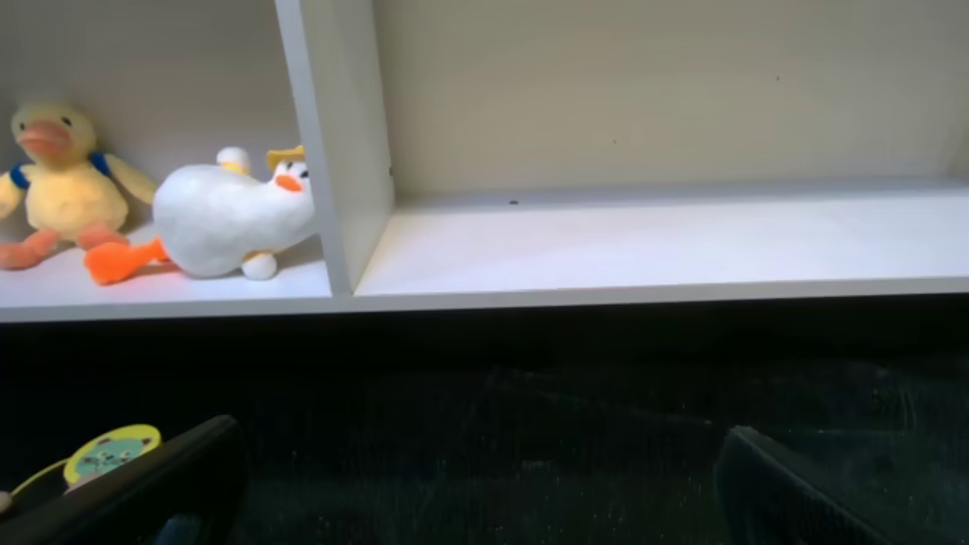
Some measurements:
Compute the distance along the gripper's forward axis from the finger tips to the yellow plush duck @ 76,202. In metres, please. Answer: 0.286 metres.
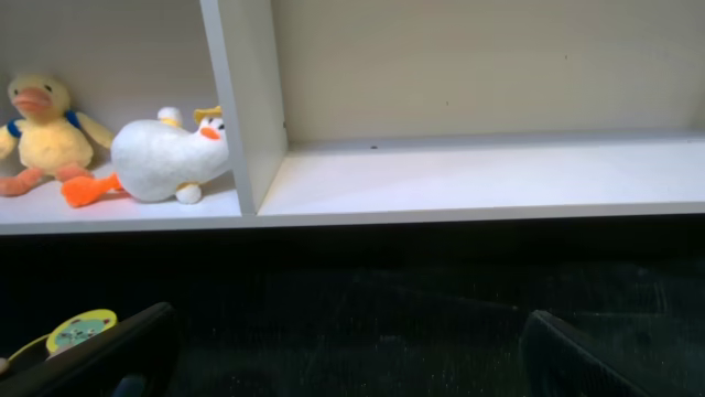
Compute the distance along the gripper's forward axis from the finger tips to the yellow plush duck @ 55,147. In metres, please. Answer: 0.286 metres.
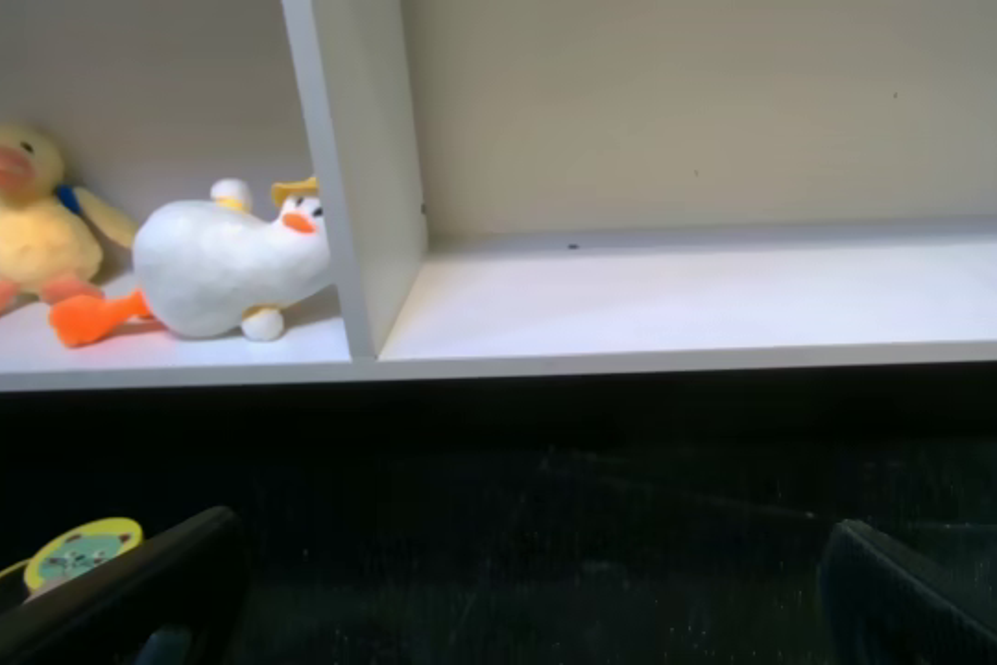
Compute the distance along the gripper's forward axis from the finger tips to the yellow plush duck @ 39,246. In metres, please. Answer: 0.286 metres.
